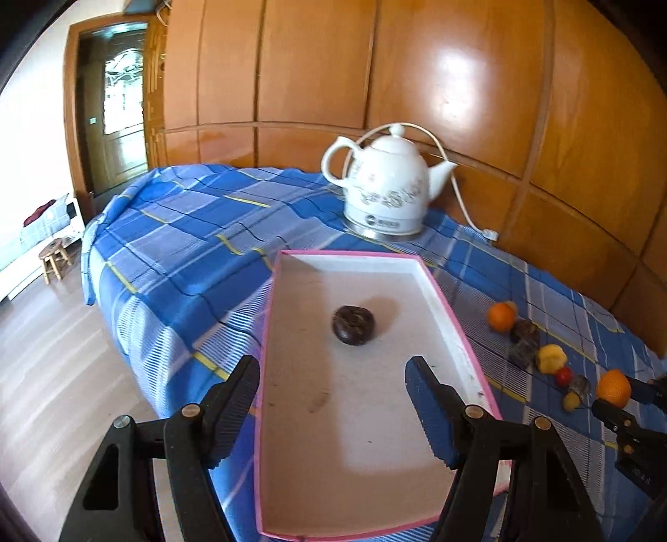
(1) The surface at (373, 404): more than 400 mm from the lens or not? Return a boolean.
Solution: false
(2) I wonder if the surface at (491, 297) is further away from the camera than the surface at (355, 238). Return a boolean.
Solution: false
(3) So which is further, the surface at (280, 141) or the surface at (173, 389)?
Solution: surface at (280, 141)
